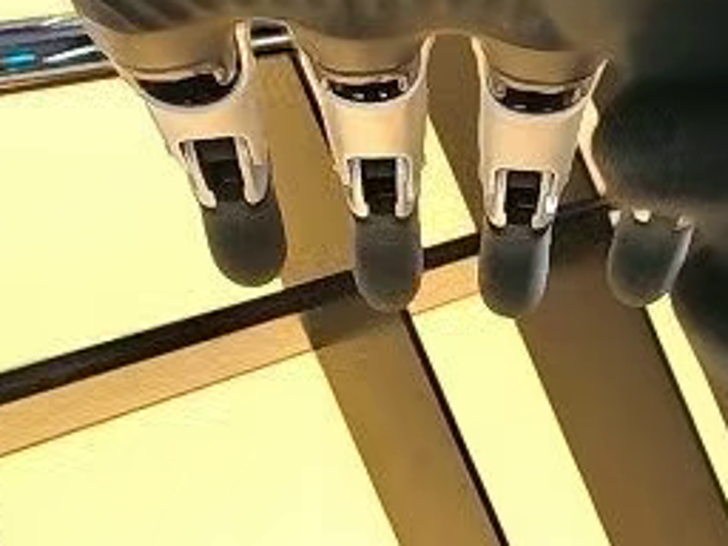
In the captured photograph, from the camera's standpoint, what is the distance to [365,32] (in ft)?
0.32

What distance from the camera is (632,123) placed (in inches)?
2.56

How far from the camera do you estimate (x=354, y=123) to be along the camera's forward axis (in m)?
0.16

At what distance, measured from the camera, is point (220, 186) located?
0.534 feet

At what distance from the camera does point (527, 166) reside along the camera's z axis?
0.18 m

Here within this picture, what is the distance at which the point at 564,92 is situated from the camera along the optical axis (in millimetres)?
145

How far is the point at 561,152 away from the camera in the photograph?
169 millimetres

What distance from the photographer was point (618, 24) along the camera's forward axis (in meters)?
0.07
